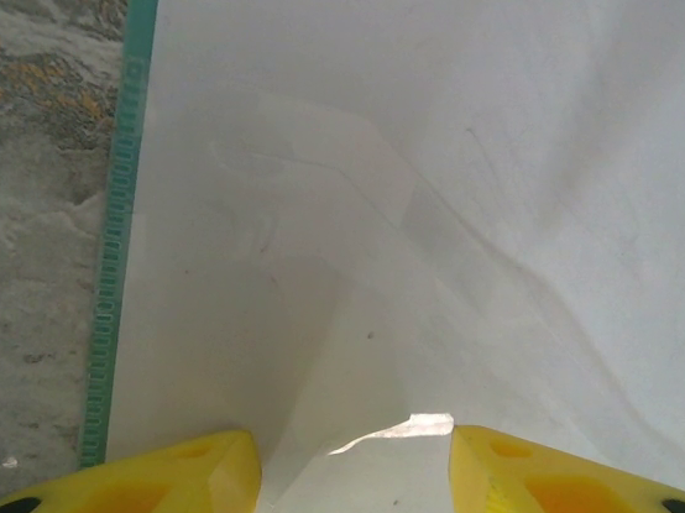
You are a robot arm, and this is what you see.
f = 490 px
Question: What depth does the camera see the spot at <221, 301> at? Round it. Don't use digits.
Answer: eight centimetres

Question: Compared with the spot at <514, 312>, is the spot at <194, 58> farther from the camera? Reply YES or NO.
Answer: NO

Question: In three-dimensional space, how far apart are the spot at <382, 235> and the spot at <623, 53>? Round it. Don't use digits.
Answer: seven centimetres

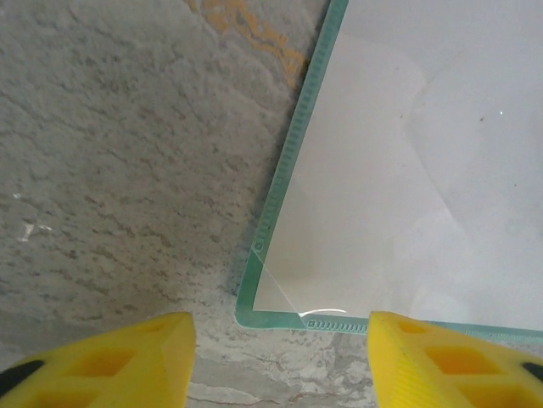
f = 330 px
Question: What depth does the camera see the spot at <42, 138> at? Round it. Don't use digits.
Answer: seven centimetres

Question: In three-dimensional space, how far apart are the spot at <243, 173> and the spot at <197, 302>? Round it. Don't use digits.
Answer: four centimetres

